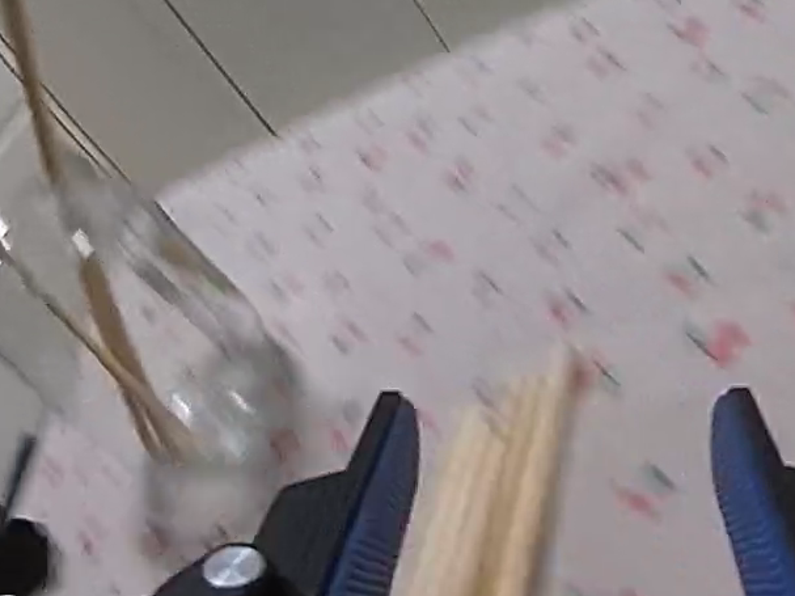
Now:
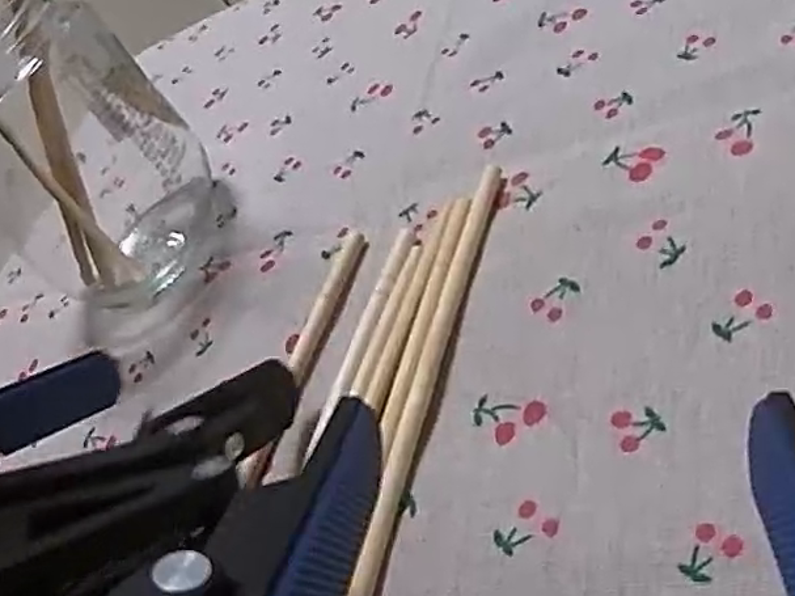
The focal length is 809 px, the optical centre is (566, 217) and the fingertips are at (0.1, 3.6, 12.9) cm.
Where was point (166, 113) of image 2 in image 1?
[222, 285]
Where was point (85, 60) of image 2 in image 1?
[129, 226]
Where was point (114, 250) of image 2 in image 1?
[177, 424]
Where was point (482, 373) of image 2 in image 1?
[579, 570]
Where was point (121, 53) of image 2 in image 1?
[171, 228]
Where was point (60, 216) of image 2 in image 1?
[118, 390]
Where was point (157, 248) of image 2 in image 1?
[219, 414]
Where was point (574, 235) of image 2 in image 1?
[659, 422]
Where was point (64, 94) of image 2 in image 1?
[114, 271]
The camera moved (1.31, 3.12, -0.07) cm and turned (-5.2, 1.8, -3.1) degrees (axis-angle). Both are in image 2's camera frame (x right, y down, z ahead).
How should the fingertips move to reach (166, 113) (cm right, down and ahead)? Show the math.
In image 1: (222, 285)
Lens distortion: too large to triangulate
Depth by eye ≈ 27.1 cm
Right of the camera ≈ -14.8 cm
Down from the camera ≈ -3.9 cm
From the fingertips = (right, down, depth) - fingertips = (-14.8, -3.9, 27.1) - (0.1, 3.6, 12.9) = (-14.9, -7.5, 14.2) cm
Between the fingers? no
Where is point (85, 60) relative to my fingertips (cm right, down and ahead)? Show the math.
In image 1: (129, 226)
Lens distortion: too large to triangulate
Depth by eye ≈ 23.6 cm
Right of the camera ≈ -16.3 cm
Down from the camera ≈ -5.3 cm
From the fingertips = (right, down, depth) - fingertips = (-16.3, -5.3, 23.6) - (0.1, 3.6, 12.9) = (-16.4, -8.9, 10.7) cm
Between the fingers? no
